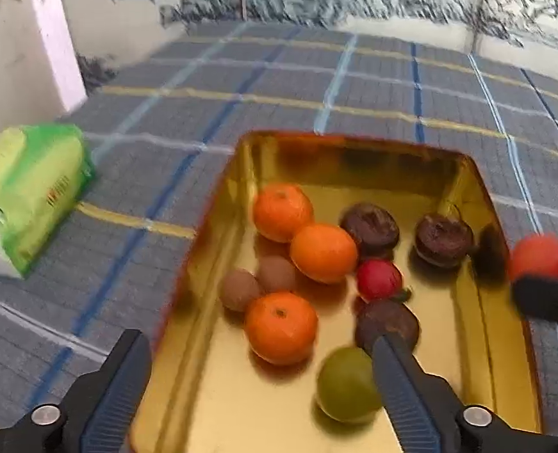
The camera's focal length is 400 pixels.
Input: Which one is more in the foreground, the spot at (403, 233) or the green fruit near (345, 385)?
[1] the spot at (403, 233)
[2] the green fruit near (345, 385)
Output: [2]
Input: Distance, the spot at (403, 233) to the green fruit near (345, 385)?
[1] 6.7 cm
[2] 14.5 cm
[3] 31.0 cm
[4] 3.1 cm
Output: [2]
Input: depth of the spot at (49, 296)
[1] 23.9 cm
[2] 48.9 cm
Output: [1]
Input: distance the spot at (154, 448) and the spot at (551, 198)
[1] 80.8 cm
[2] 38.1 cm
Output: [2]
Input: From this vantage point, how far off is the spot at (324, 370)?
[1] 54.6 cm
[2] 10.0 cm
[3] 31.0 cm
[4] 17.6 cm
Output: [4]
